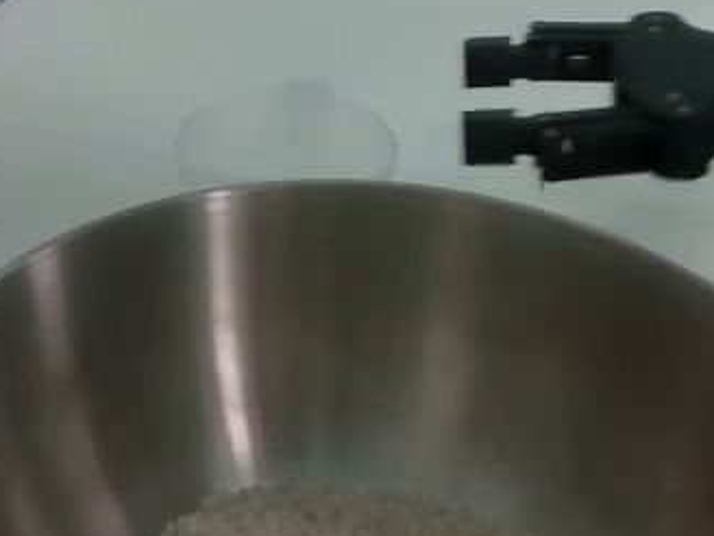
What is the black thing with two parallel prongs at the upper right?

It looks like a robot gripper with two fingers.

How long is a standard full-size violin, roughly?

A full-size violin is roughly 60 centimetres long.

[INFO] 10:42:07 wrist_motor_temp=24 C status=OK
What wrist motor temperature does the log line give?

The log line gives a wrist motor temperature of 24 C.

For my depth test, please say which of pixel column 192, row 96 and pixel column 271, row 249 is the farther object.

pixel column 192, row 96

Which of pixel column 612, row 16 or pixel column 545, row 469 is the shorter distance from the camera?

pixel column 545, row 469

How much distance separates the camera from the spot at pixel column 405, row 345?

38.7 cm

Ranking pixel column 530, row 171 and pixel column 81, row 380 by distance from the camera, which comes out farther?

pixel column 530, row 171

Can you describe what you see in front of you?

A large, shiny metal container fills the lower part of the view, with some pale grains at the bottom. Behind it, a clear round item sits on a whitish surface, and a black two-fingered gripper reaches in from the right.

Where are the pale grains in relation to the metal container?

The pale grains are inside the metal container, at the bottom.

